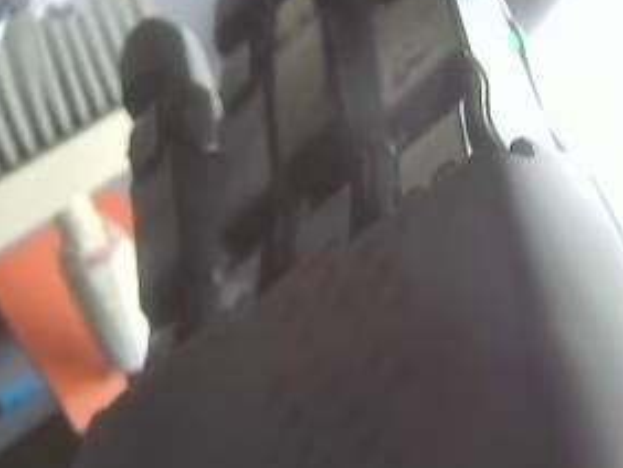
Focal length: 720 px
Point [100, 292] is at a depth of 0.375 meters.
In this photo, of point [43, 58] and point [7, 272], the more distant one is point [7, 272].
From the lens, point [56, 327] is about 0.435 meters away.
Point [80, 186] has a depth from the camera of 0.338 meters.
